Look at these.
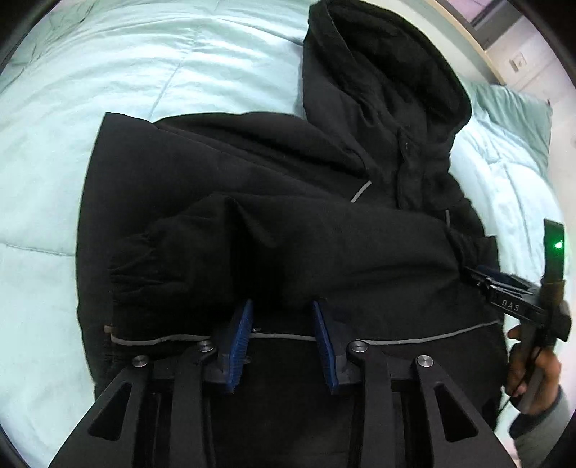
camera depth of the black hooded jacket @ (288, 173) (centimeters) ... 14.4
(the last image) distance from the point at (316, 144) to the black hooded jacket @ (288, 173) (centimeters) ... 3.2
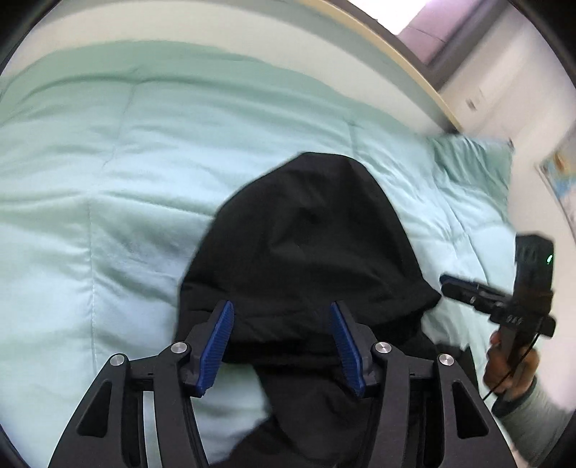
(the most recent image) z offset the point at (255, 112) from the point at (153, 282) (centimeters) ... 13.3
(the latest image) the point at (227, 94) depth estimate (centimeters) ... 25.9
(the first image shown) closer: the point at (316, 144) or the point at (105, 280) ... point at (105, 280)
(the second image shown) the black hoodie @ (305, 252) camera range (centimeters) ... 19.3
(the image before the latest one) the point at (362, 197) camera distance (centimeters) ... 16.1
